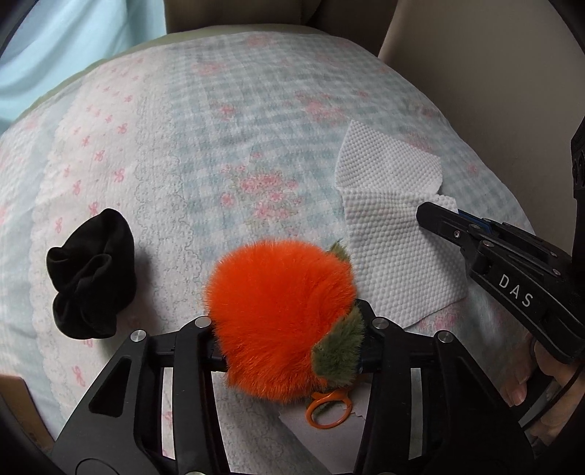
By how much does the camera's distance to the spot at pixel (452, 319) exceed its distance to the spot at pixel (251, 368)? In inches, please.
2.6in

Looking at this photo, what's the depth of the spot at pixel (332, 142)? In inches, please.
7.5in

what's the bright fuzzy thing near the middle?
an orange pom-pom-like object

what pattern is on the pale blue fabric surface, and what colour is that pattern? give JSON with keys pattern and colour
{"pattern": "floral", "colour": "pink"}

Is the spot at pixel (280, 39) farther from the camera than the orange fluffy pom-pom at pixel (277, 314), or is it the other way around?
The spot at pixel (280, 39)

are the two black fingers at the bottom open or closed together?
open, tips apart

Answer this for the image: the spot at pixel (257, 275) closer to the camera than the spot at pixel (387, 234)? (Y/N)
Y

